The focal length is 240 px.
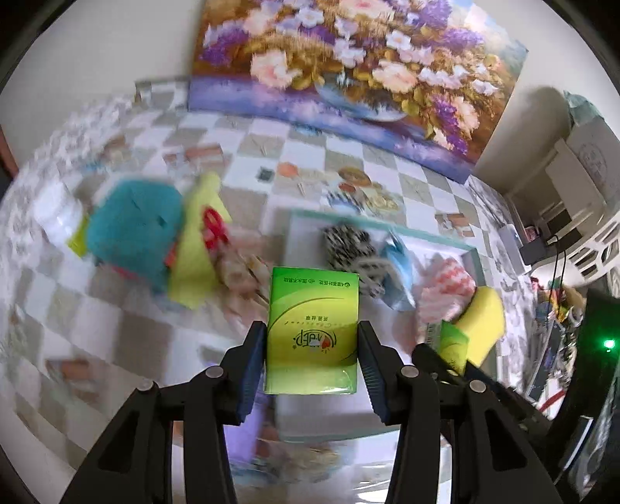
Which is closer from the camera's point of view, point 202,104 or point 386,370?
point 386,370

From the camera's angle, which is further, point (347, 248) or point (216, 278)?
point (347, 248)

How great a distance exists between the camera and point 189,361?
194 millimetres

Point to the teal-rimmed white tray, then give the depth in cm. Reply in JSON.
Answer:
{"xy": [428, 238], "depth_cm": 29.7}

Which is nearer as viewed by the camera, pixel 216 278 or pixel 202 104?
pixel 216 278

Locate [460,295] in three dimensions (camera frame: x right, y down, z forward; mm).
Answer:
(186, 35, 247)

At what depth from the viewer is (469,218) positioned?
0.378 metres

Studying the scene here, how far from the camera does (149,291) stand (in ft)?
0.688

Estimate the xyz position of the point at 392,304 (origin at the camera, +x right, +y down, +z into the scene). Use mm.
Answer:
(95, 43, 258)

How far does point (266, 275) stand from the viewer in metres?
0.224

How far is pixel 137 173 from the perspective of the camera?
0.262 metres

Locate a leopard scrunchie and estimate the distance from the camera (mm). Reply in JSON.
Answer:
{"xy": [345, 242], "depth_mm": 249}

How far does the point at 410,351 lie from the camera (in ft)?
0.800

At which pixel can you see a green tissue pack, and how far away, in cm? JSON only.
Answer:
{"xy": [312, 310], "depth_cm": 11.3}

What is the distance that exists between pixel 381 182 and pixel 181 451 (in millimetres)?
439

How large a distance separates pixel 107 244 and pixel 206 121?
30.6 cm

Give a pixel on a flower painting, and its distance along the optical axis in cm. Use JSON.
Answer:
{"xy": [349, 66], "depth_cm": 28.2}

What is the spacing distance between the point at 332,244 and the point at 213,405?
8.06 inches

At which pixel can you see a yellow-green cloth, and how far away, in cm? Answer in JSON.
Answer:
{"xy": [198, 248], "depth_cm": 19.4}

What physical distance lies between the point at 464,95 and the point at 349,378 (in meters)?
0.487

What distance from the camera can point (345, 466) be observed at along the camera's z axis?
7.06 inches

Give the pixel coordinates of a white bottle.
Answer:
(54, 209)

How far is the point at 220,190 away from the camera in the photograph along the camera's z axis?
0.912 feet
